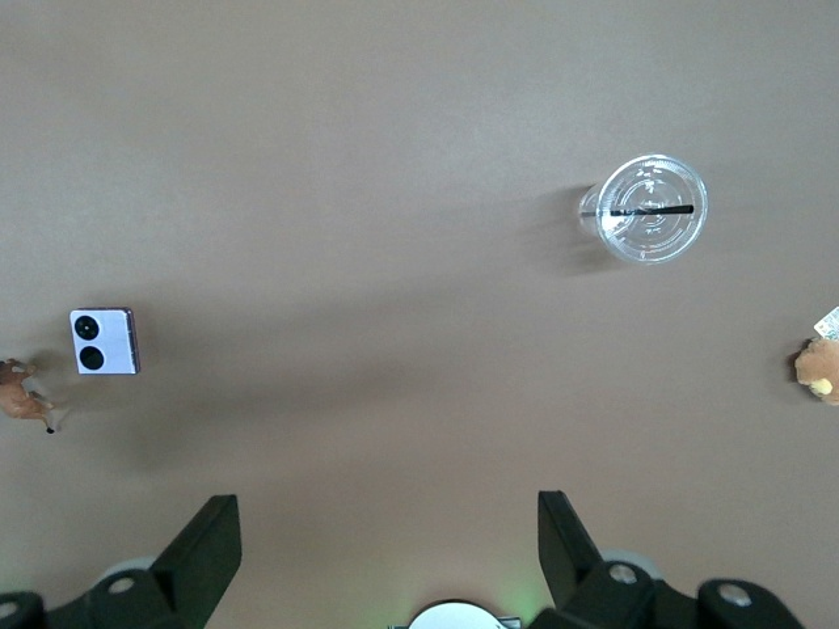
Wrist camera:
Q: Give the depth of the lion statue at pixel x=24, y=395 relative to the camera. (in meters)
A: 0.64 m.
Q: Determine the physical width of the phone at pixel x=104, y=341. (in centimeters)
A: Looks like 8 cm.
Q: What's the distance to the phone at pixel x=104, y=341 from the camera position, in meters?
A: 0.63 m.
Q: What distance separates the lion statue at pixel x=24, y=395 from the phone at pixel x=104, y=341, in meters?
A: My estimate is 0.13 m.
